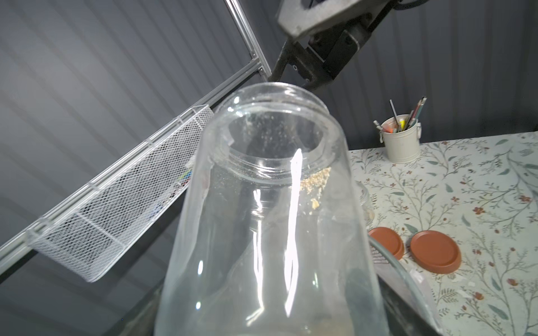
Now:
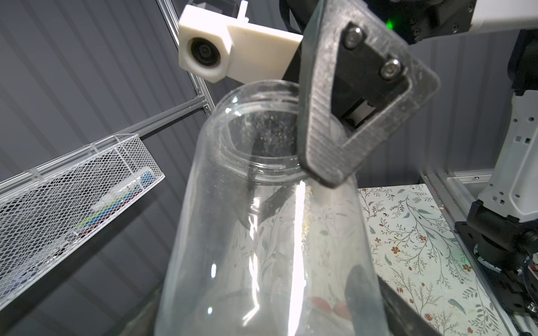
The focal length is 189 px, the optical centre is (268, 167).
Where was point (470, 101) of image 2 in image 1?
out of view
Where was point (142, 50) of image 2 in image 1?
[202, 23]
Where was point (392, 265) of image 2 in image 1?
[470, 226]
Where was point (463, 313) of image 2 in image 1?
out of view
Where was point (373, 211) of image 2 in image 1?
[454, 167]
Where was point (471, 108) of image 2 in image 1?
out of view
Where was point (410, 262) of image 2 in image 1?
[498, 225]
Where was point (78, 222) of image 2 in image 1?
[179, 175]
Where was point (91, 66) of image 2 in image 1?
[168, 49]
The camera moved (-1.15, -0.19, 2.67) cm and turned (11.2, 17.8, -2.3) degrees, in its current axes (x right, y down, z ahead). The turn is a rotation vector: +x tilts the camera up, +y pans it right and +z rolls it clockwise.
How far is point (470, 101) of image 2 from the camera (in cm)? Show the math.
In image 1: out of view, so can't triangulate
Depth by eye: about 53.4 cm
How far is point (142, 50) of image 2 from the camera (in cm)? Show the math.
In image 1: (202, 23)
Lens distortion: small, but non-square pixels can throw off triangulation
Depth by eye: about 54.6 cm
